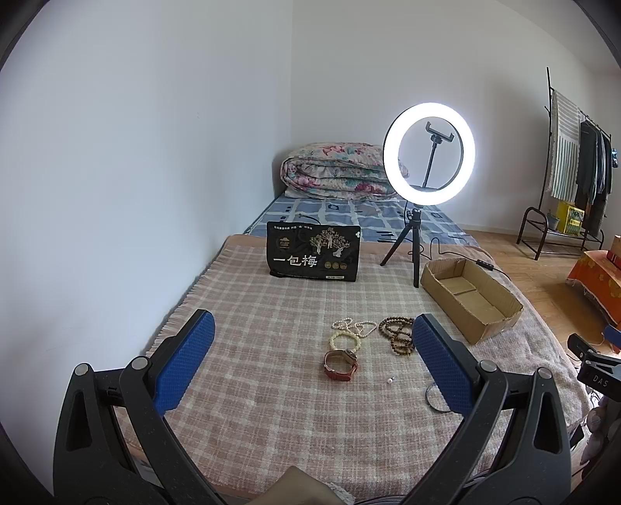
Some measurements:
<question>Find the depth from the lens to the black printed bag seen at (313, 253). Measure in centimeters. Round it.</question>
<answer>61</answer>
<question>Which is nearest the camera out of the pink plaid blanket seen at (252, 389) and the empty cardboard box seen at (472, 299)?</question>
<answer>pink plaid blanket</answer>
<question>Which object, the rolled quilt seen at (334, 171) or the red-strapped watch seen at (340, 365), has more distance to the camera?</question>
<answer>rolled quilt</answer>
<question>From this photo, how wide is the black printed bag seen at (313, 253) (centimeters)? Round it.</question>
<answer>14</answer>
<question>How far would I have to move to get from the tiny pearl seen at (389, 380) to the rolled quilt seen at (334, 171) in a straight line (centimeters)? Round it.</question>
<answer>118</answer>
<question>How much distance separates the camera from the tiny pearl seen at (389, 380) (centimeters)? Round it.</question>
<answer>34</answer>
